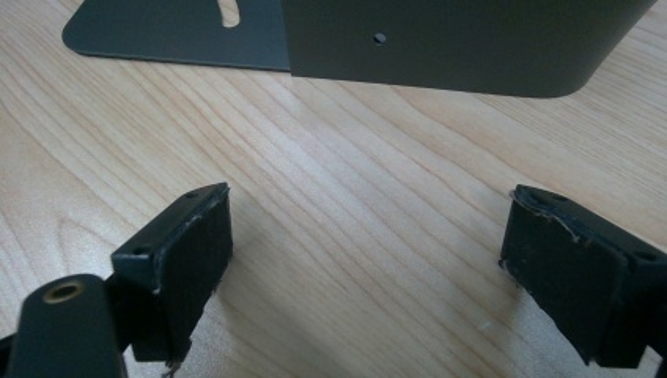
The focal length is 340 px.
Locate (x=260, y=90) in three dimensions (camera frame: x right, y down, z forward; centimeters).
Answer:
(-2.8, -3.7, 13.1)

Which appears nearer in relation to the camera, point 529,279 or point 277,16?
point 529,279

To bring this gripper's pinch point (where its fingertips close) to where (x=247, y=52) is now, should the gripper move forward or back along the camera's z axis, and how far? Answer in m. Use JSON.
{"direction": "forward", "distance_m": 0.025}

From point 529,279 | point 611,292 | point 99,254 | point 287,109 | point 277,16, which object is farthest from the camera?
point 277,16

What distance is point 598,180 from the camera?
0.112 m

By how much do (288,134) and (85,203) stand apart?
0.227 ft

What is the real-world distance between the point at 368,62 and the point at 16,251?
5.03 inches

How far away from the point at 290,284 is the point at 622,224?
0.103 meters

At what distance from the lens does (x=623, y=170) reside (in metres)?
0.114

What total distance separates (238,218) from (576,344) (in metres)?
0.089

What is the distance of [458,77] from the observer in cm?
12.6

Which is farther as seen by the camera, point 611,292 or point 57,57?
point 57,57

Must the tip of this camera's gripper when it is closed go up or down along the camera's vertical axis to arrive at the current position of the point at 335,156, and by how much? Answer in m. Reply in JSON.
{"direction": "up", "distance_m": 0.017}

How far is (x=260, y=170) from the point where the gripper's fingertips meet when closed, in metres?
0.035

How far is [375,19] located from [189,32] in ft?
0.271

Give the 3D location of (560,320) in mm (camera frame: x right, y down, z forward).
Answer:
(45, 26, 67)

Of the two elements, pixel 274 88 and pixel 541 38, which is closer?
pixel 541 38

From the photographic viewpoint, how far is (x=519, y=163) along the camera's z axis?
11.5 centimetres

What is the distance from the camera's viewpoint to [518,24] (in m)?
0.106

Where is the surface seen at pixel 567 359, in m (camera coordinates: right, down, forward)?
(0.061, 0.044, 0.088)

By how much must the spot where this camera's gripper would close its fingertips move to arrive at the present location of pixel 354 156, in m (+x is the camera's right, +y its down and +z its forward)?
(-0.001, -0.017, 0.004)

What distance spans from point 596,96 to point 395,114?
0.078 metres

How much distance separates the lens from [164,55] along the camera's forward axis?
137 millimetres

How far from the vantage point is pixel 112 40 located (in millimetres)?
142

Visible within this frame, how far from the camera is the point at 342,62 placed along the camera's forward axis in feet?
0.413

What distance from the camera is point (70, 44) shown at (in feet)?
0.460

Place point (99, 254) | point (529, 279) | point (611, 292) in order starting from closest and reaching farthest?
point (611, 292) < point (529, 279) < point (99, 254)
